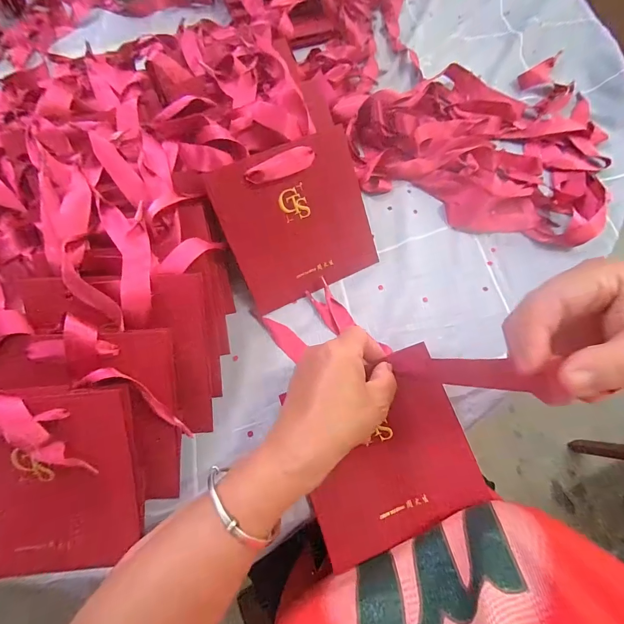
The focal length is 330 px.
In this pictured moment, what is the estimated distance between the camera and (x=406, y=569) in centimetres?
23.1

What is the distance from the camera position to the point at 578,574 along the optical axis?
0.644 ft

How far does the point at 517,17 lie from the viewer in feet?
1.82

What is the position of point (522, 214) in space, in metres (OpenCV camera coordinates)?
(0.243, -0.113, 0.385)

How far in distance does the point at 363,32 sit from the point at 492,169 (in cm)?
30.8

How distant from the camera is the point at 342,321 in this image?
12.88 inches

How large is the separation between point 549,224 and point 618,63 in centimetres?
33.4

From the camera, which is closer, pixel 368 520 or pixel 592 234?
pixel 368 520

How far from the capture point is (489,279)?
14.04 inches

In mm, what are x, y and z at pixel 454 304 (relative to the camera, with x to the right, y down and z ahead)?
(147, -8, 342)

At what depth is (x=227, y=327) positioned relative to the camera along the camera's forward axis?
325 mm

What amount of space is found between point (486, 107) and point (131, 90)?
1.396 feet

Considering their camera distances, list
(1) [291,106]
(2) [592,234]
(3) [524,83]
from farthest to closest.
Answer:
(3) [524,83] → (2) [592,234] → (1) [291,106]

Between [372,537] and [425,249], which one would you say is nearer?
[372,537]

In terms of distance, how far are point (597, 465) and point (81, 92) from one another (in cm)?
155.9

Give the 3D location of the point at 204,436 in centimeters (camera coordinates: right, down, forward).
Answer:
(-9.3, 10.9, 29.0)

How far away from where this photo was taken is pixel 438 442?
11.05 inches

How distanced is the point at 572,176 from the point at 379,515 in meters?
0.44

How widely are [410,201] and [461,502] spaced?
1.017 feet

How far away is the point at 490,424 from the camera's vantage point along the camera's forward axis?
116.2 cm

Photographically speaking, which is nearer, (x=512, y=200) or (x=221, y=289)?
(x=221, y=289)

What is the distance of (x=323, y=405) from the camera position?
224 mm

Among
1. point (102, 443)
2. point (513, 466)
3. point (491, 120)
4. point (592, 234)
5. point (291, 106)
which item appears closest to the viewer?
point (102, 443)
